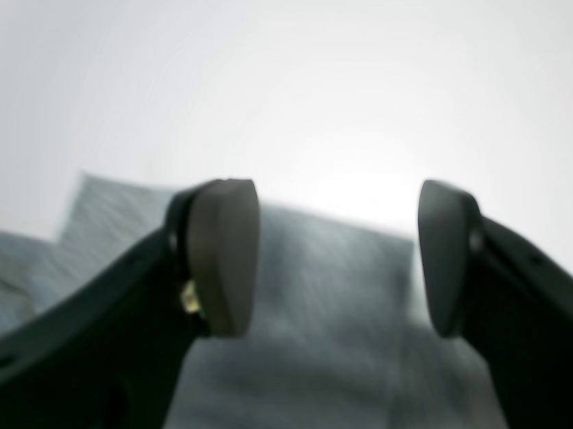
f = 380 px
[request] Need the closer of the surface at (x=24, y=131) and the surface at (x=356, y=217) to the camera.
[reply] the surface at (x=356, y=217)
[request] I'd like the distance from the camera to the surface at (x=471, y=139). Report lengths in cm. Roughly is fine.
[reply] about 19 centimetres
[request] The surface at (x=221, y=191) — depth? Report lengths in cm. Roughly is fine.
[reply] about 9 centimetres
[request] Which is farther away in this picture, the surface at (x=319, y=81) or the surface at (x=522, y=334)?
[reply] the surface at (x=319, y=81)
